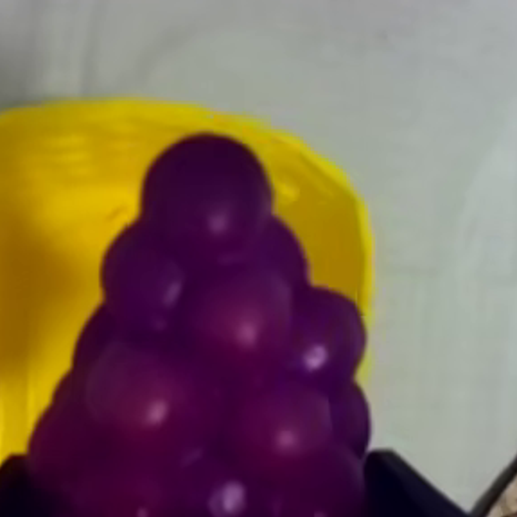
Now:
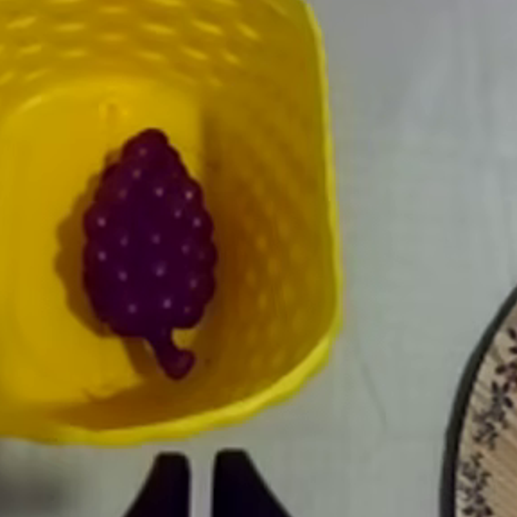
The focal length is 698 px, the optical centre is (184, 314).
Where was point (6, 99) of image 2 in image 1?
[5, 218]
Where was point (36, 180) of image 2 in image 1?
[42, 309]
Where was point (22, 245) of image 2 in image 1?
[29, 382]
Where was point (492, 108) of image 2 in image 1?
out of view
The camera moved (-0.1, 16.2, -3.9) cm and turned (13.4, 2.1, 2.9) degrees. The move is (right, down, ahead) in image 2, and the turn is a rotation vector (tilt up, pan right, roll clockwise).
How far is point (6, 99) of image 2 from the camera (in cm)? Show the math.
Same point in image 1: (5, 218)
Lens distortion: too large to triangulate
Depth ≈ 38.3 cm
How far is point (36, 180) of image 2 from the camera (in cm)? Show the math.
Same point in image 1: (42, 309)
Lens distortion: small
With the camera's turn undone = (42, 309) rotated by (-13.4, -2.1, -2.9) degrees = (15, 484)
Parallax in y = 484 − 180 = 304 px
Pixels from centre = 484 − 314 = 170 px
Depth = (focal length × move down − pixels from centre × move ahead) / parallax = (698 × 16.2 − 170 × (-3.9)) / 304 = (11307.6 − (-663)) / 304 = 11970.6 / 304 = 39.4 cm
